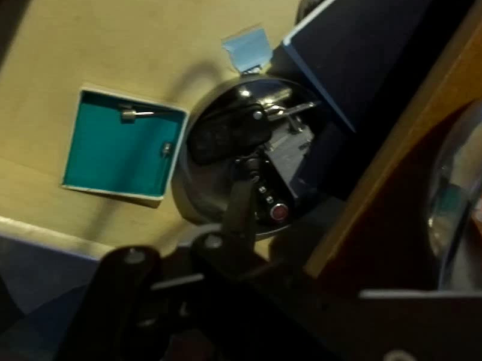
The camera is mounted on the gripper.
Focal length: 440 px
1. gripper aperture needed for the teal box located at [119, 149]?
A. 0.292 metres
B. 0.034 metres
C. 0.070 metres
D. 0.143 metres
C
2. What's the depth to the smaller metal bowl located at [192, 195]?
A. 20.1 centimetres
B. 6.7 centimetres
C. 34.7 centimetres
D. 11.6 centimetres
C
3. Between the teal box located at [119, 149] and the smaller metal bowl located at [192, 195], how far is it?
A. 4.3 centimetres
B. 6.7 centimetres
B
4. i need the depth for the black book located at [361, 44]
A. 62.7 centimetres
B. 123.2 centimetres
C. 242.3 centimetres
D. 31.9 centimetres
D
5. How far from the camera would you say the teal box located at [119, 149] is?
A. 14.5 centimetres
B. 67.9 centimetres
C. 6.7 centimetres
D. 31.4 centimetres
D
